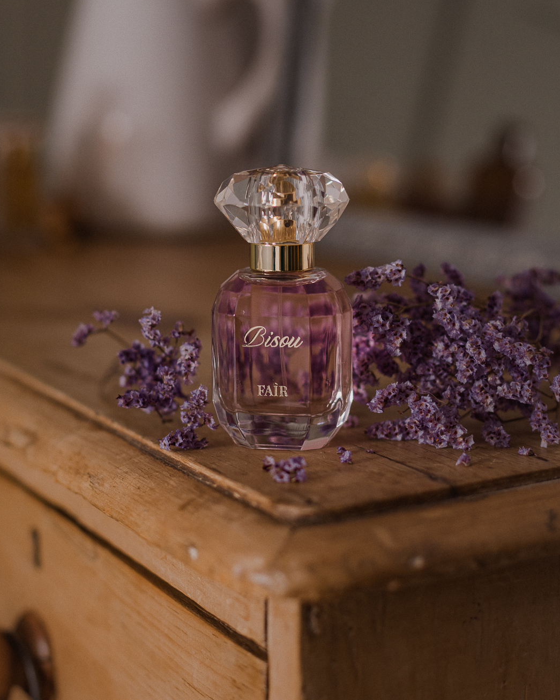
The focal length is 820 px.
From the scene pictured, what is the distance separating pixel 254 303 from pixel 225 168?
2.34 ft

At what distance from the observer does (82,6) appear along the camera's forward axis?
1031 millimetres

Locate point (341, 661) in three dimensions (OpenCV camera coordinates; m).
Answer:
(0.02, 0.12, 0.31)

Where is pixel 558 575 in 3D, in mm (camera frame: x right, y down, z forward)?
(118, 96, 348)

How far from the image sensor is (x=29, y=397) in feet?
1.50

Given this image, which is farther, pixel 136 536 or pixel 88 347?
pixel 88 347

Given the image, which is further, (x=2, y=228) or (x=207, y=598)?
(x=2, y=228)

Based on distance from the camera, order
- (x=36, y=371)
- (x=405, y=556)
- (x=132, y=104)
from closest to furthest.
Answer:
(x=405, y=556) < (x=36, y=371) < (x=132, y=104)

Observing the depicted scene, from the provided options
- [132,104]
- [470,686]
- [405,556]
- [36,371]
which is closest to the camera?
[405,556]

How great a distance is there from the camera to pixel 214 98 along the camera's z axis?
1.01 metres

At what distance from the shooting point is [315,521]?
0.30 meters

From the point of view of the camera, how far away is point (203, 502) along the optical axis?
317 millimetres

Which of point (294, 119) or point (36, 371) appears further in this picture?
point (294, 119)

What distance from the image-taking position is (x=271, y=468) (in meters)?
0.34

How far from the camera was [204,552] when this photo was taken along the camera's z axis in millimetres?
295

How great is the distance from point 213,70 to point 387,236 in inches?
11.7

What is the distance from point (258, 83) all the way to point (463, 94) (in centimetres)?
26

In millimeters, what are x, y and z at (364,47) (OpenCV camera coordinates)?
(109, -389, 1047)

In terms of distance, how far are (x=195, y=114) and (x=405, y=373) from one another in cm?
70

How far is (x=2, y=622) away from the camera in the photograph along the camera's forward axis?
529 millimetres

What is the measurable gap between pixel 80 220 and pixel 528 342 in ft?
2.58

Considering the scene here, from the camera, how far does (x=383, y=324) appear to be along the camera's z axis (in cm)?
38

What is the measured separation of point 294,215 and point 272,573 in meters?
0.15
